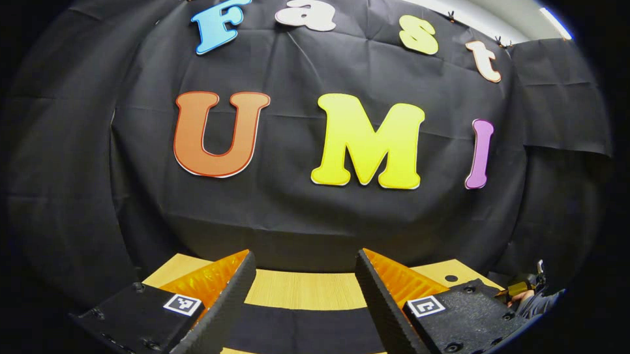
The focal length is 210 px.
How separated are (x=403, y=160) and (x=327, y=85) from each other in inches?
13.76

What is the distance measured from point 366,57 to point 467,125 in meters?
0.472

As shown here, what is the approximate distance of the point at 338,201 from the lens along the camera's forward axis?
581 mm

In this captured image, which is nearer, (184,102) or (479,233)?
(184,102)

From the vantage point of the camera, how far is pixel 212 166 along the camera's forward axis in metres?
0.546

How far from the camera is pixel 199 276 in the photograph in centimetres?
9.2

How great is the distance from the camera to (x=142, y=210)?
546 mm

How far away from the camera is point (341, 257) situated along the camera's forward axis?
24.32 inches

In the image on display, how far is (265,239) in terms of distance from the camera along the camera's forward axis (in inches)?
22.41

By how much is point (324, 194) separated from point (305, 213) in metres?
0.080

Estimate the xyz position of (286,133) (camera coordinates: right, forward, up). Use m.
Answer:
(-0.079, 0.564, 0.138)

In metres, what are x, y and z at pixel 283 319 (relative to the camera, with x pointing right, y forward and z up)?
(-0.072, 0.381, -0.382)

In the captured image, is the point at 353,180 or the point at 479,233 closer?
the point at 353,180

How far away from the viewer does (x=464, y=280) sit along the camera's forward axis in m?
0.530

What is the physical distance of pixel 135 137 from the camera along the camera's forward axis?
500mm

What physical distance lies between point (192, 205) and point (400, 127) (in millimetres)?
686

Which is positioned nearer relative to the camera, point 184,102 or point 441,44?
point 184,102
